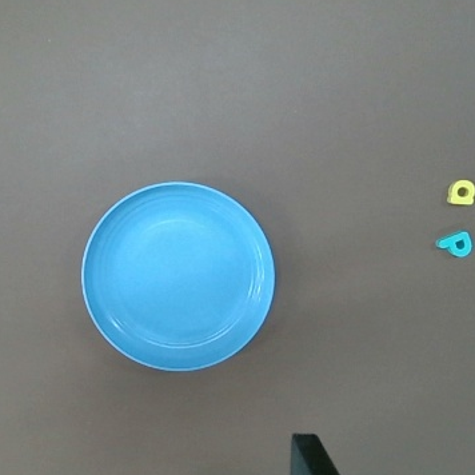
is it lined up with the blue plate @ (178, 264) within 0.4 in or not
no
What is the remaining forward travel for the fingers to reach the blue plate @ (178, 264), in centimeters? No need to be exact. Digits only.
39
